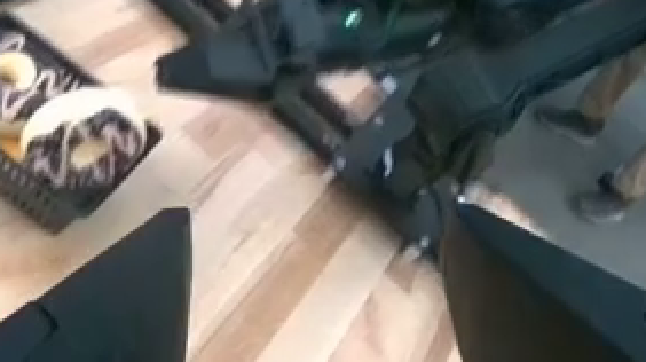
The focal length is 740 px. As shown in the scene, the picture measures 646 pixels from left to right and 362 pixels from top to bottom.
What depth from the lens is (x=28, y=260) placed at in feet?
1.611

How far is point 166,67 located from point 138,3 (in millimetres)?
278

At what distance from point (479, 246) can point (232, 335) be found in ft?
1.574

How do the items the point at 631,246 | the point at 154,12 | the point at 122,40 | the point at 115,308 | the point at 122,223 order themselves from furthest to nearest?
the point at 631,246 > the point at 154,12 > the point at 122,40 > the point at 122,223 > the point at 115,308

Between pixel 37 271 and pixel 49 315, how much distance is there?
0.454 meters

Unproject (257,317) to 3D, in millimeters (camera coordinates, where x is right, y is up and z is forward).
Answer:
(-52, -103, 579)

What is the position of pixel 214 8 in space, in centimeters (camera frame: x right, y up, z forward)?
(-11.8, 18.6, 77.6)

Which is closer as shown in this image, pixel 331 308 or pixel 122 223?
pixel 122 223

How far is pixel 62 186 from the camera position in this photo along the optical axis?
48.7cm

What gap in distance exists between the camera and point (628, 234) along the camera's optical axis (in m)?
2.826

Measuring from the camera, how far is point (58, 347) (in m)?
0.065

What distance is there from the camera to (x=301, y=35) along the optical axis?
1.417 ft

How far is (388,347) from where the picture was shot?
2.109 feet

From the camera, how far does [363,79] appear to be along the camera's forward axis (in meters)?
0.886

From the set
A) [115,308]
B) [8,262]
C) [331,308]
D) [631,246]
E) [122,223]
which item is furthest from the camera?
[631,246]

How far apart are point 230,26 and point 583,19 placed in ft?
1.074

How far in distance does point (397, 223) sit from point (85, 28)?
1.152ft

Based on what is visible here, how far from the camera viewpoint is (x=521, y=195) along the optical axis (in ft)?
8.400

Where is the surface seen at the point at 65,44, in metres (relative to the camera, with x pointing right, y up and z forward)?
(-0.228, 0.120, 0.629)

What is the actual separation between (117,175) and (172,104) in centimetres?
16.7

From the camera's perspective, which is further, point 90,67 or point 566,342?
point 90,67

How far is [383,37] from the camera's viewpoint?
0.502 metres

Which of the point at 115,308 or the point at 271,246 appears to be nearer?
the point at 115,308
